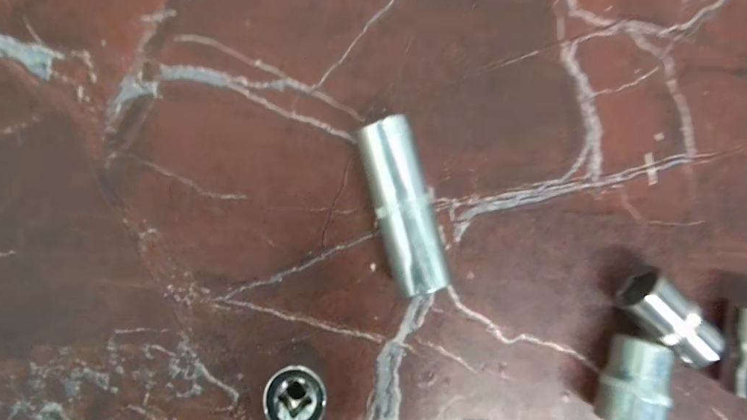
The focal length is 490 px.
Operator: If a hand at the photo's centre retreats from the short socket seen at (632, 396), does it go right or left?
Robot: left
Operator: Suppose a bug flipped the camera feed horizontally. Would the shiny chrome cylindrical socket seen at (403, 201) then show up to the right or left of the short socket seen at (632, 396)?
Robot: right
